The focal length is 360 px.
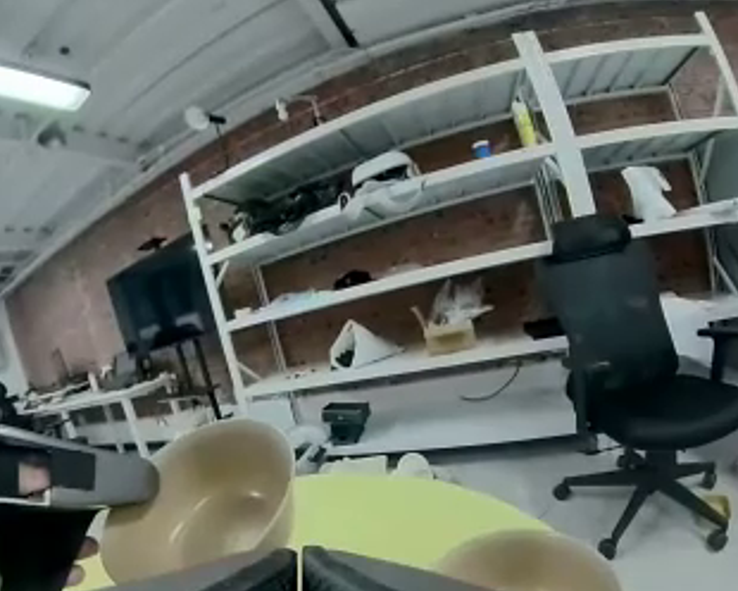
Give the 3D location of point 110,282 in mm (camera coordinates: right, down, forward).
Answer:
(-2195, -203, 2663)

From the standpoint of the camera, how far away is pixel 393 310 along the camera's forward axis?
254.8cm

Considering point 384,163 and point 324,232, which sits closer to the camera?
point 384,163

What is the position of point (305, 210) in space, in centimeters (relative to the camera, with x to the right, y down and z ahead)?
(-32.6, -45.9, 194.1)

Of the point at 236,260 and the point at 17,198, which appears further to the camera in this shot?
the point at 17,198

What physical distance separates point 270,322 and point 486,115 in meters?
2.088

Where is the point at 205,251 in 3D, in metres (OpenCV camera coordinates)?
(-1.011, -0.308, 2.157)

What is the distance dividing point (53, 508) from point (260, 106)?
310.1 cm

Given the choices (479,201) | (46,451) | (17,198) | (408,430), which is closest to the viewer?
(46,451)

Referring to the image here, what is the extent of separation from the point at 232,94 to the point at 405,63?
57.54 inches

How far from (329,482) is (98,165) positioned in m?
3.874

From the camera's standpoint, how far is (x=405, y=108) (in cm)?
190.2

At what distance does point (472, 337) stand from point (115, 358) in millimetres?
3146

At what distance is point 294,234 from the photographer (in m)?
2.064

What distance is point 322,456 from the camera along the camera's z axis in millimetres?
1881

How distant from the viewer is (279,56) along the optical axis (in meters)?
2.642

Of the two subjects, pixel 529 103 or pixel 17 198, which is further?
pixel 17 198

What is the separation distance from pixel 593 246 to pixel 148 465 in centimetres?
176.7

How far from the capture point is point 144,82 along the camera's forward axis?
90.35 inches

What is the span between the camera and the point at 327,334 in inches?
105.38

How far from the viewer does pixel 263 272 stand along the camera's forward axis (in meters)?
2.788

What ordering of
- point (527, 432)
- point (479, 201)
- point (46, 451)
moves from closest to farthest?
1. point (46, 451)
2. point (527, 432)
3. point (479, 201)

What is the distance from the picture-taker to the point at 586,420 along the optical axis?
114.5cm
